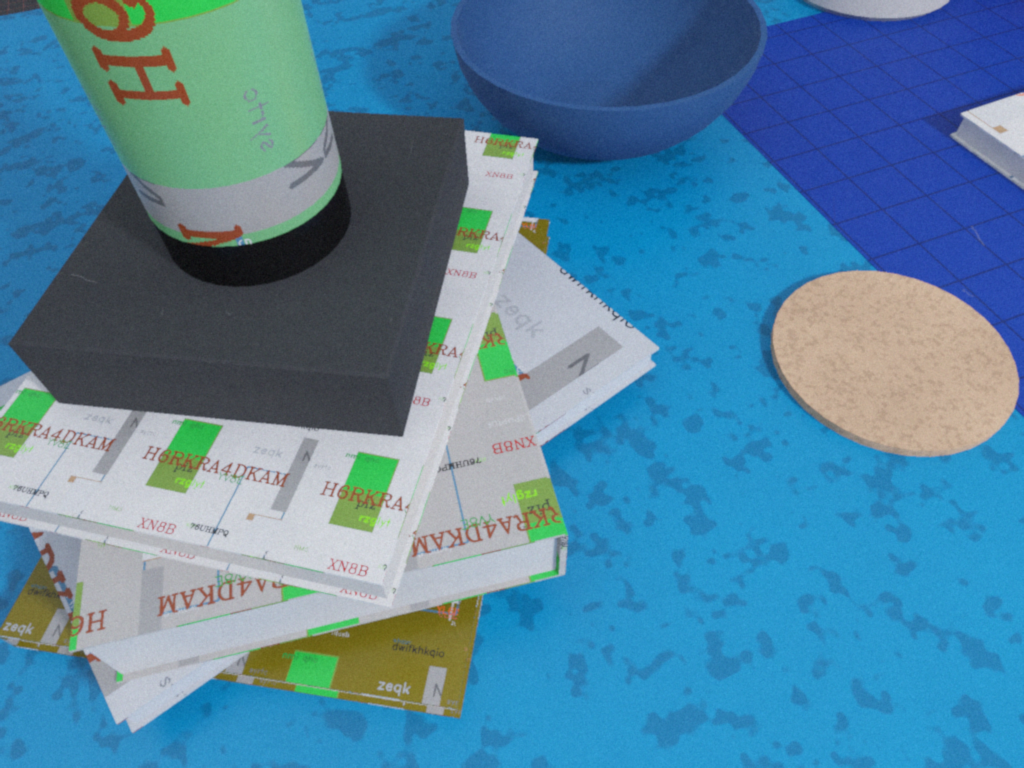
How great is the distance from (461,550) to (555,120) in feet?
0.70

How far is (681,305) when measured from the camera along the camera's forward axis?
1.084ft

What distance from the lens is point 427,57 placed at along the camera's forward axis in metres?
0.46

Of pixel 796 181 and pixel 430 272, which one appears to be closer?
pixel 430 272

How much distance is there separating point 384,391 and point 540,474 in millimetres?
56

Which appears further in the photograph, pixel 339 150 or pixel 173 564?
pixel 339 150

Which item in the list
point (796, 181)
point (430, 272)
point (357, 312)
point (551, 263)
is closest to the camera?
point (357, 312)

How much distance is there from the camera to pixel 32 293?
34.5cm

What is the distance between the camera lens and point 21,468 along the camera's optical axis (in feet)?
0.68

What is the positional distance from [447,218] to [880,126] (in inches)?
11.23

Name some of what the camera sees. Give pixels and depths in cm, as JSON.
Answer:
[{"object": "box", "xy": [277, 333], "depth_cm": 19.8}]

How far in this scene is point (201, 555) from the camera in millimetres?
206

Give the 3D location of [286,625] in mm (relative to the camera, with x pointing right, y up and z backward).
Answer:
(-65, -70, -218)

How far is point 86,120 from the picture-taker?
0.43m

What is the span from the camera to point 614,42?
1.434 feet

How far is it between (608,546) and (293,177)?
15.8 centimetres

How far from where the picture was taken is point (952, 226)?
0.36 m

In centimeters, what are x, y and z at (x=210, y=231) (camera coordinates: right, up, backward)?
(-7.7, 3.9, -19.3)
